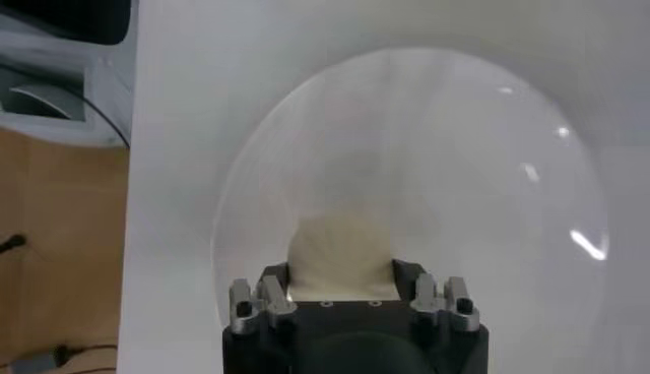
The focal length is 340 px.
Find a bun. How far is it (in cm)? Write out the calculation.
Pixel: (340, 254)
Endpoints: (287, 256), (391, 256)
Apparent span = 391 − 287 = 104 px
Real span ≈ 7.1 cm
Distance from the camera = focal length × real span ÷ apparent span = 340 × 7.1 ÷ 104 = 23.2 cm
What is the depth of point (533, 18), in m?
0.283
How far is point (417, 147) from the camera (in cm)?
27.1
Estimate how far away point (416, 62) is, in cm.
24.7
